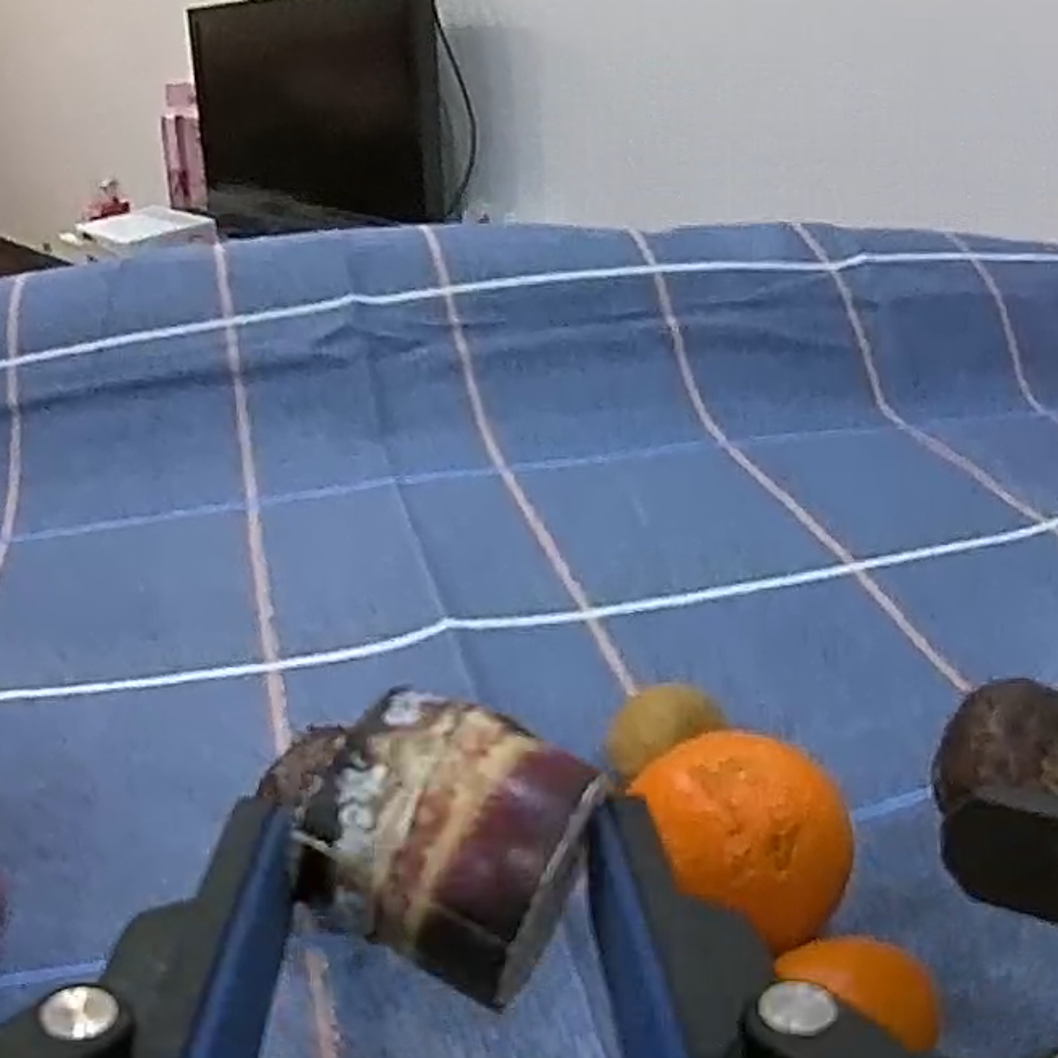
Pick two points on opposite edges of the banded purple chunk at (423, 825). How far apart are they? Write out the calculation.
Actual span ≈ 3.2 cm
Opposite edges: (367, 940), (483, 707)
Span in the image = √((483 - 367)² + (940 - 707)²) = 260 px
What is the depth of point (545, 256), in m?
0.393
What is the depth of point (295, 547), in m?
0.308
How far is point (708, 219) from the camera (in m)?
1.325
